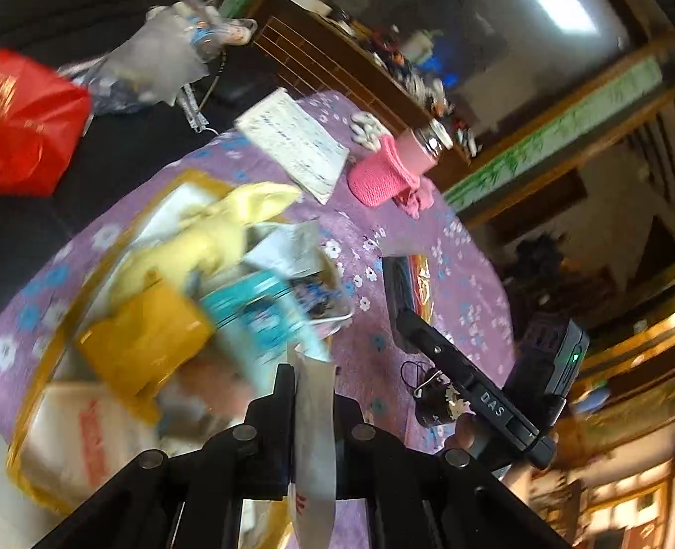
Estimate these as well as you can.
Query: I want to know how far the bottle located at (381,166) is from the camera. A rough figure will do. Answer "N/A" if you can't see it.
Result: 473 millimetres
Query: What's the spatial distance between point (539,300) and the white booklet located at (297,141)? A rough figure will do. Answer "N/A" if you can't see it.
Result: 3652 millimetres
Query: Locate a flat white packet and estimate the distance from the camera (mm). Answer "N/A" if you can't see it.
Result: (314,464), 70 millimetres
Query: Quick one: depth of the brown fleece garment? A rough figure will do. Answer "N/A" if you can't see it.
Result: N/A
